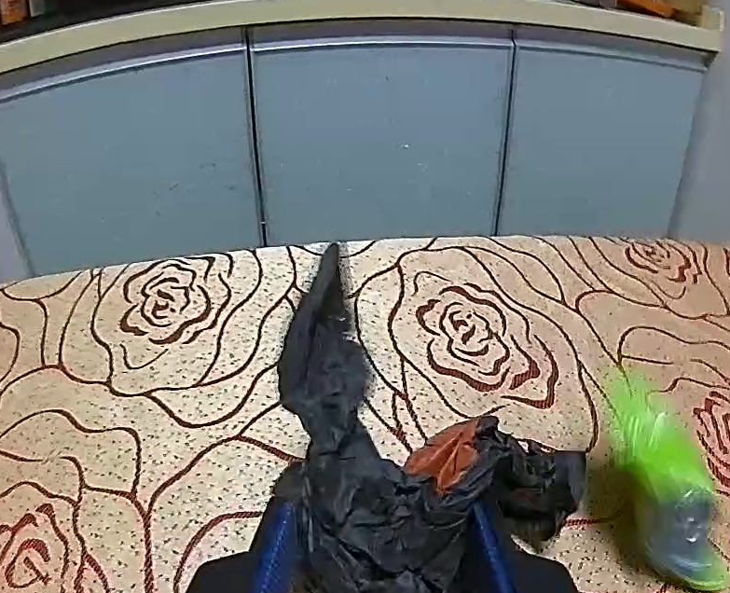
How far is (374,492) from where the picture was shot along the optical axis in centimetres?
11.2

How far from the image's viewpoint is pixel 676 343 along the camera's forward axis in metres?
0.235

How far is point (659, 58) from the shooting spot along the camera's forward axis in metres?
0.786

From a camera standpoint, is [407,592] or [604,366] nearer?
[407,592]

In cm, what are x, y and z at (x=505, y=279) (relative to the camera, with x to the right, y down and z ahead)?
(6.7, -0.9, 27.2)

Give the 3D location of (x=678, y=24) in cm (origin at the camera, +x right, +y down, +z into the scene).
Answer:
(49.6, -45.9, 75.8)

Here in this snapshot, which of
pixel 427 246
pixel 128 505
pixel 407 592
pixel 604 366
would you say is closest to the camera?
pixel 407 592

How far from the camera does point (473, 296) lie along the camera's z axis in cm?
26.2

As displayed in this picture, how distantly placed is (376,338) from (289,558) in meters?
0.139

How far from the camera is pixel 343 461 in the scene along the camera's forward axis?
0.377 feet

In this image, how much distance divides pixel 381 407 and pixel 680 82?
89.7 centimetres

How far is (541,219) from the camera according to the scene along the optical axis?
35.79 inches

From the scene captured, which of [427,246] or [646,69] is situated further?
[646,69]

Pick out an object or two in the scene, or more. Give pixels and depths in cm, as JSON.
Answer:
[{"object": "green wrapper", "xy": [662, 492], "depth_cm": 12.6}, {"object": "kitchen counter", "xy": [378, 3], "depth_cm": 67.9}, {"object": "rose-patterned tablecloth", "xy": [23, 408], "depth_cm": 20.1}, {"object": "crumpled black plastic bag", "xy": [378, 567], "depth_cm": 10.6}]

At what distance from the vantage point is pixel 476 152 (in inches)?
32.27

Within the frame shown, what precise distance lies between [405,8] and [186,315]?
0.601 metres

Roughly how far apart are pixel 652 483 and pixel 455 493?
2.28 inches

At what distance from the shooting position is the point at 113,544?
0.498 ft
